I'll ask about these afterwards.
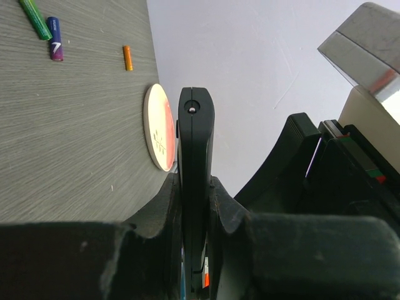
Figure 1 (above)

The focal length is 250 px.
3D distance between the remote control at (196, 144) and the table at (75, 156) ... 23 centimeters
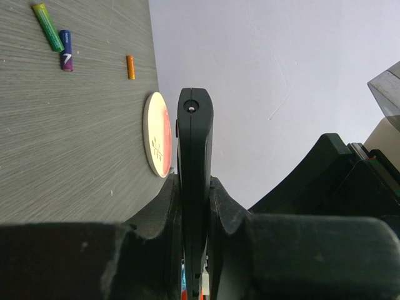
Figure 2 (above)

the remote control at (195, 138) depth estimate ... 8 centimeters
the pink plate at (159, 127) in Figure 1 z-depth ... 58 centimeters
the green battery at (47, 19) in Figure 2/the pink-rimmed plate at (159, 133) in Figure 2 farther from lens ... The pink-rimmed plate
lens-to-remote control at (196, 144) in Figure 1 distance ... 9 centimeters
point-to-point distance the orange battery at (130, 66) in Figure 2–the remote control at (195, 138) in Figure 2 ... 42 centimeters
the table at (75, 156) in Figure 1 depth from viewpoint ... 27 centimeters
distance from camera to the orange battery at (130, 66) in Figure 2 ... 45 centimeters
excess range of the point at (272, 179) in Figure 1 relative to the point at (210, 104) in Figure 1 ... 6 centimeters
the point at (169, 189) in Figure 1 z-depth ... 12 centimeters
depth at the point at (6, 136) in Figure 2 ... 19 centimeters
